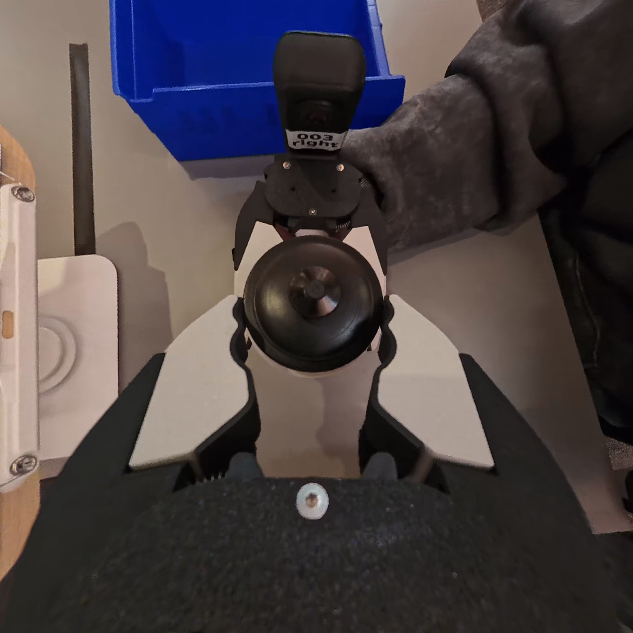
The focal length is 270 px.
1. I'm trying to tell which is farther from the camera, point [119, 375] or point [280, 33].
Point [280, 33]
2. How far off is point [96, 103] from whoever took this picture? Say it as you would aloud.
Thirty-five centimetres
3. What's the depth to point [520, 26]? Say it as you would aloud.
Twenty-nine centimetres
4. Camera-to-point [428, 311] range? Say it as you would aloud.
Thirty-three centimetres
5. Range to point [12, 330]? Say it as you would aloud.
Eighteen centimetres
